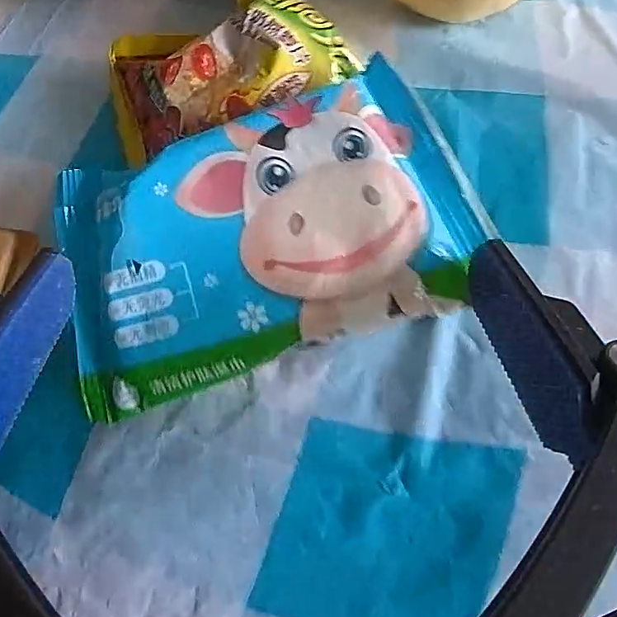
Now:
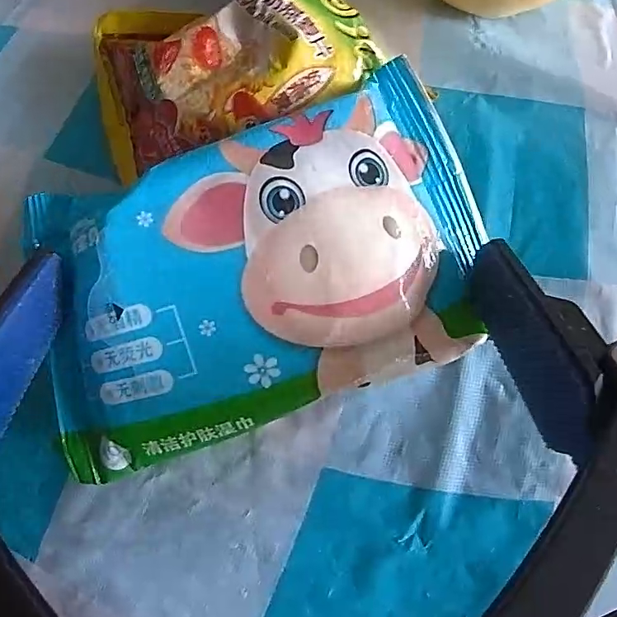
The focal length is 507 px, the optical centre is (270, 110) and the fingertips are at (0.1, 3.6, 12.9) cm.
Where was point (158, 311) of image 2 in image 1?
[170, 266]
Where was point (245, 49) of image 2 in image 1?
[236, 61]
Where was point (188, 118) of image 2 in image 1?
[190, 119]
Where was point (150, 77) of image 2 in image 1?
[157, 89]
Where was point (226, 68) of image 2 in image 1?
[220, 77]
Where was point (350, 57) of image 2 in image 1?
[326, 62]
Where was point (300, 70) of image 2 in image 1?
[282, 75]
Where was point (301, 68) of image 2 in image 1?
[283, 73]
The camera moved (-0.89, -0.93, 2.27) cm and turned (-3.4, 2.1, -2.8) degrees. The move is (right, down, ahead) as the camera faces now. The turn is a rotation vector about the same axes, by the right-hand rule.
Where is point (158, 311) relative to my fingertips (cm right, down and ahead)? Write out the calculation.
Match in image 1: (170, 266)
Lens distortion: significant, but it mostly cancels in the depth
Without the rotation = (170, 266) rotated by (3.4, -2.1, 2.8) degrees = (146, 229)
Parallax in y = 229 - 311 = -82 px
Pixels from centre = 229 - 110 = 119 px
Depth = (focal length × move down - pixels from centre × move ahead) / parallax = (507 × (-0.93) - 119 × 2.27) / (-82) = (-471.51 - 270.13) / (-82) = -741.64 / (-82) = 9.0 cm
Right of the camera ≈ -2.2 cm
Down from the camera ≈ 3.9 cm
From the fingertips = (right, down, depth) - fingertips = (-2.2, 3.9, 9.0) - (0.1, 3.6, 12.9) = (-2.3, 0.3, -3.9) cm
Between the fingers? maybe
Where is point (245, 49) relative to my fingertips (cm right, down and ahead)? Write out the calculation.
Match in image 1: (236, 61)
Lens distortion: small
Without the rotation = (236, 61) rotated by (3.4, -2.1, 2.8) degrees = (220, 28)
Parallax in x = 220 - 245 = -25 px
Pixels from centre = 220 - 270 = -50 px
Depth = (focal length × move right - pixels from centre × move ahead) / parallax = (507 × (-0.89) - (-50) × 2.27) / (-25) = (-451.23 - (-113.5)) / (-25) = -337.73 / (-25) = 13.5 cm
Right of the camera = (x - centre x) × depth / focal length = (245 - 270) × 13.5 / 507 = -0.7 cm
Down from the camera = (y - centre y) × depth / focal length = (49 - 110) × 13.5 / 507 = -1.6 cm
From the fingertips = (right, down, depth) - fingertips = (-0.7, -1.6, 13.5) - (0.1, 3.6, 12.9) = (-0.8, -5.2, 0.6) cm
Between the fingers? no
